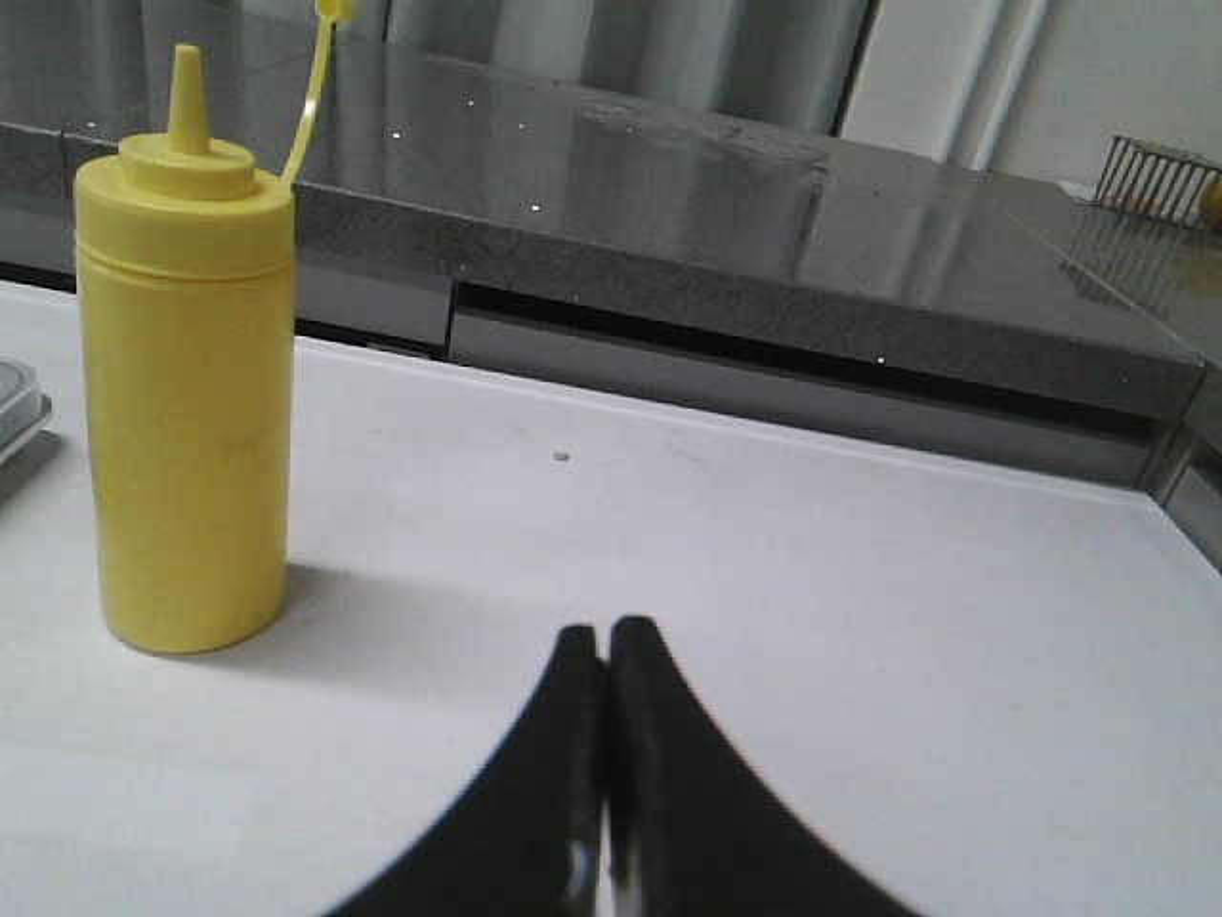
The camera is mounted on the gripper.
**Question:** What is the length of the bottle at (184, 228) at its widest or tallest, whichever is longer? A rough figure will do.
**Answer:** 20 centimetres

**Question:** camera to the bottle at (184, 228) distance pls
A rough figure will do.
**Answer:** 27 centimetres

